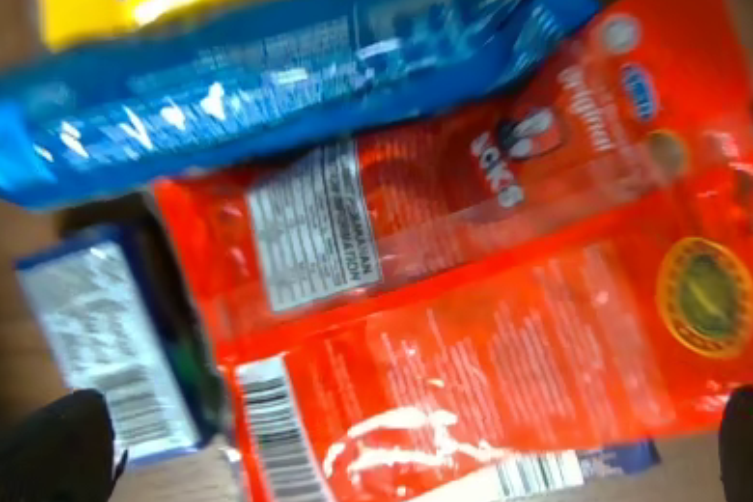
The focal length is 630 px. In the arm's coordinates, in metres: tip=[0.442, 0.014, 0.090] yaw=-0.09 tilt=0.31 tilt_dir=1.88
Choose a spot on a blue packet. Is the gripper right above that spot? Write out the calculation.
Blue packet: pixel (259, 76)
Where the gripper would land: (435, 327)
Offset right in the picture: about -0.042 m
Offset up in the picture: about 0.057 m
Picture right, in the arm's axes = (cos(yaw), sin(yaw)) = (cos(-0.09), sin(-0.09)) = (0.996, -0.090)
Picture up, in the arm's axes = (-sin(yaw), cos(yaw)) = (0.090, 0.996)
Move = offset right * picture right + offset up * picture up = -0.042 * (0.996, -0.090) + 0.057 * (0.090, 0.996) = (-0.037, 0.061) m
Target = tip + move = (0.442, 0.014) + (-0.037, 0.061) = (0.405, 0.075) m
Length of the move = sqrt((-0.037)^2 + 0.061^2) = 0.071 m
Lined up (within 0.02 m)? 0.071 >= 0.02, so no
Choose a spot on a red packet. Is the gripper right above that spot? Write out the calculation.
Red packet: pixel (510, 307)
Where the gripper would land: (435, 327)
Offset right in the picture: about 0.017 m
Offset up in the picture: about 0.005 m
Picture right, in the arm's axes = (cos(yaw), sin(yaw)) = (cos(-0.09), sin(-0.09)) = (0.996, -0.090)
Picture up, in the arm's axes = (-sin(yaw), cos(yaw)) = (0.090, 0.996)
Move = offset right * picture right + offset up * picture up = 0.017 * (0.996, -0.090) + 0.005 * (0.090, 0.996) = (0.017, 0.003) m
Target = tip + move = (0.442, 0.014) + (0.017, 0.003) = (0.459, 0.017) m
Length of the move = sqrt(0.017^2 + 0.003^2) = 0.017 m
Lined up (within 0.02 m)? 0.017 < 0.02, so yes
